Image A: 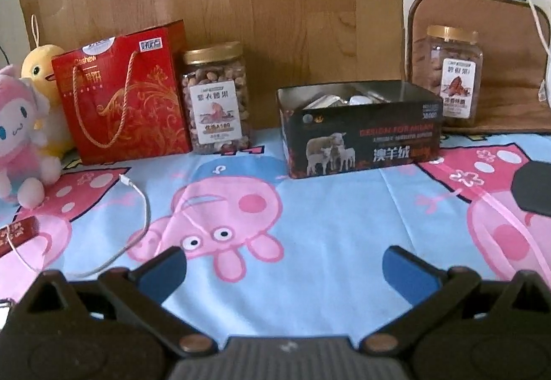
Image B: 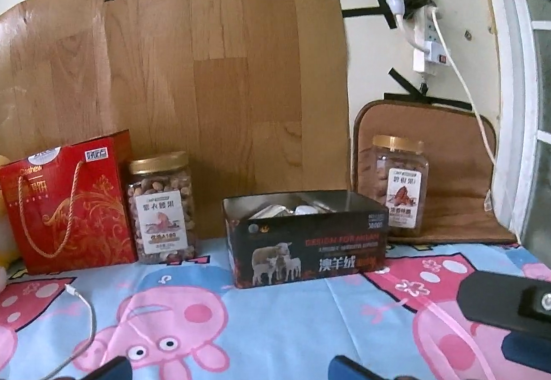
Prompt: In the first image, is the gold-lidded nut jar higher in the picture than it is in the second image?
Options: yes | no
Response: yes

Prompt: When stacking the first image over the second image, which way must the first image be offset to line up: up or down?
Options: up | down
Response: down

